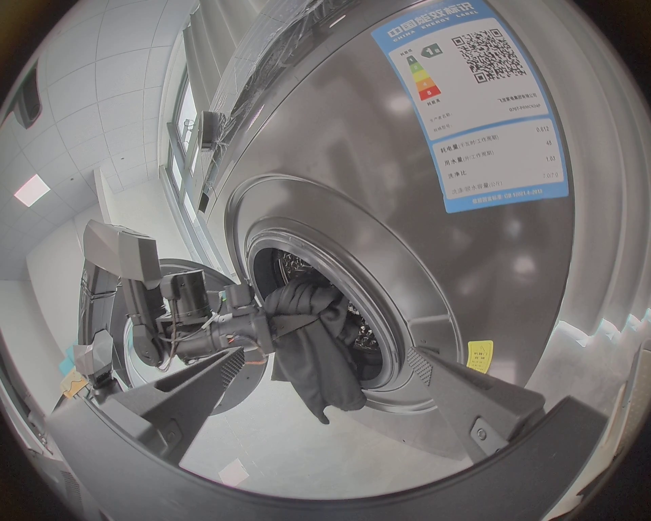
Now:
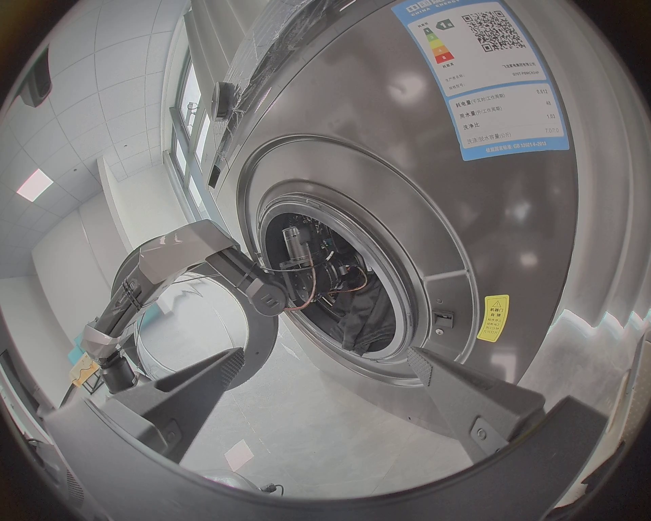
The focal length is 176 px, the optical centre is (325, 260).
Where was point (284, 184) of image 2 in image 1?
[268, 219]
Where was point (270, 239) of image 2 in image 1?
[258, 269]
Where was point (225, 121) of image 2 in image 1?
[210, 152]
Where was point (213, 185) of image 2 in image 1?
[203, 210]
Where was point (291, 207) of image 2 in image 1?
[275, 242]
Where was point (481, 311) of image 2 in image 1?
[465, 353]
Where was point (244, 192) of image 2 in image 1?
[232, 221]
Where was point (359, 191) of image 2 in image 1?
[340, 234]
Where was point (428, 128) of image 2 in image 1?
[408, 174]
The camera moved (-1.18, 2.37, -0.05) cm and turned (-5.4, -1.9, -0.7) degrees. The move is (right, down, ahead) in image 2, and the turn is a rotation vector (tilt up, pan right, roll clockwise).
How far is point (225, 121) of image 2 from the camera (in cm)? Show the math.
Match in image 1: (210, 152)
Lens distortion: too large to triangulate
Depth ≈ 18.8 cm
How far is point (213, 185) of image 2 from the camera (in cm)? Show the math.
Match in image 1: (203, 210)
Lens distortion: too large to triangulate
Depth ≈ 36.5 cm
